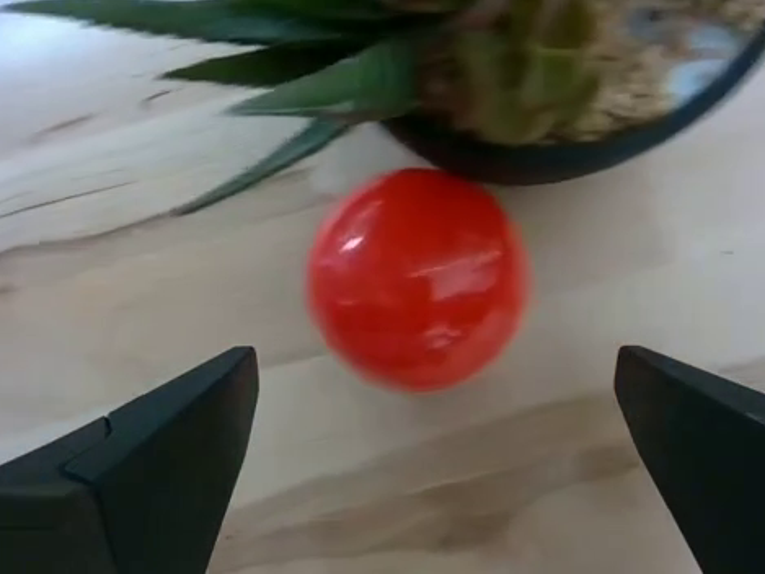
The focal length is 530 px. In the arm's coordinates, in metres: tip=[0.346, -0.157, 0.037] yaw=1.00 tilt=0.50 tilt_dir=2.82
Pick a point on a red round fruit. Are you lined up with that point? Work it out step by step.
Red round fruit: at (416, 281)
Where the gripper would land: (456, 367)
Gap right in the image ≈ -0.007 m
Gap up in the image ≈ 0.019 m
Image right, in the arm's axes = (cos(yaw), sin(yaw)) = (cos(1.00), sin(1.00)) = (0.540, 0.841)
Image up, in the arm's axes = (-sin(yaw), cos(yaw)) = (-0.841, 0.540)
Move = gap right · image right + gap up · image up = -0.007 · (0.540, 0.841) + 0.019 · (-0.841, 0.540) = (-0.020, 0.004) m
Goal = tip + move = (0.346, -0.157) + (-0.020, 0.004) = (0.326, -0.153) m
Distance to move = √((-0.020)² + 0.004²) = 0.02040 m
Lined up (within 0.02 m)? 0.02040 ≥ 0.02, so no
